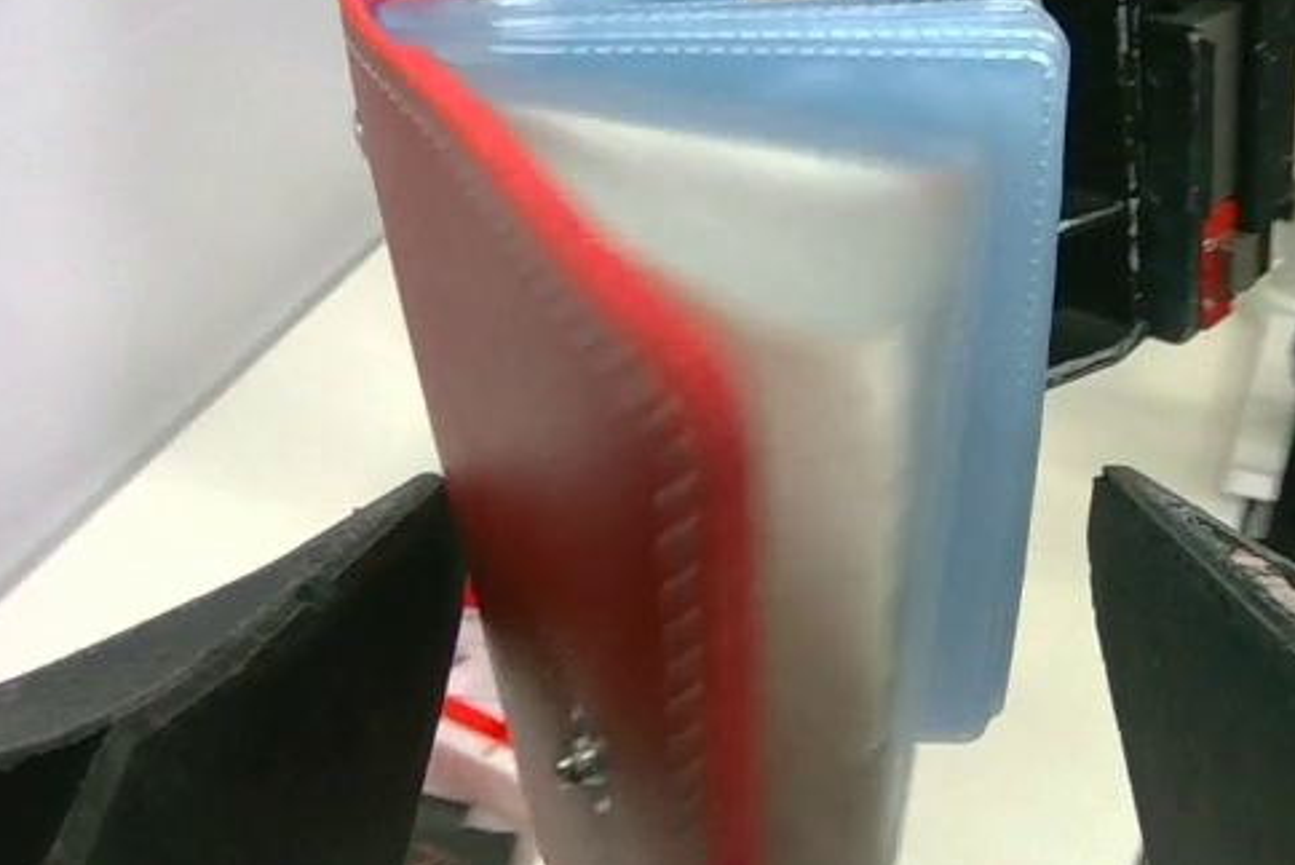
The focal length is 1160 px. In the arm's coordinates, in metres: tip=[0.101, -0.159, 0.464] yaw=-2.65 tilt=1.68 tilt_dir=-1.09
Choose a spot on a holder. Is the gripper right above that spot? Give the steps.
Holder: pixel (707, 239)
Where the gripper would land: (774, 493)
Offset right in the picture ≈ 0.006 m, ignoring height (the point only appears left of the landing spot because of the viewpoint)
Offset up in the picture ≈ -0.029 m, ignoring height (the point only appears above the landing spot because of the viewpoint)
Picture right, in the arm's axes = (cos(yaw), sin(yaw)) = (cos(-2.65), sin(-2.65)) = (-0.882, -0.472)
Picture up, in the arm's axes = (-sin(yaw), cos(yaw)) = (0.472, -0.882)
Move = offset right × picture right + offset up × picture up = 0.006 × (-0.882, -0.472) + (-0.029) × (0.472, -0.882) = (-0.019, 0.023) m
Goal = tip + move = (0.101, -0.159) + (-0.019, 0.023) = (0.082, -0.136) m
Distance to move = √((-0.019)² + 0.023²) = 0.030 m
Lined up (within 0.02 m)? 0.030 ≥ 0.02, so no
